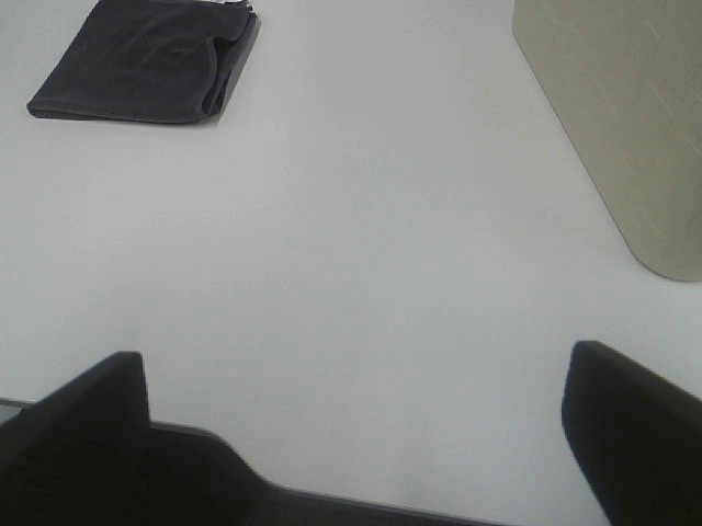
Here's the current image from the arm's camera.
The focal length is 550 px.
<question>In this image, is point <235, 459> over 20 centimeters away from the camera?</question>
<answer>yes</answer>
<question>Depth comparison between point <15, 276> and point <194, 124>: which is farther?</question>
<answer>point <194, 124></answer>
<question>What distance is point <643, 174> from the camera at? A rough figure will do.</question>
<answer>35 centimeters</answer>
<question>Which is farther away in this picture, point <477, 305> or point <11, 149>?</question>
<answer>point <11, 149></answer>
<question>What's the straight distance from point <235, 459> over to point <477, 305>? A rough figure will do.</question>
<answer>18 centimeters</answer>
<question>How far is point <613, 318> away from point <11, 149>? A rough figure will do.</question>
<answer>48 centimeters</answer>
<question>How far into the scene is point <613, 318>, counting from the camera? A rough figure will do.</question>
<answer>36 centimeters</answer>
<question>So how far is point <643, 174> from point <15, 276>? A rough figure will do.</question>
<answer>43 centimeters</answer>
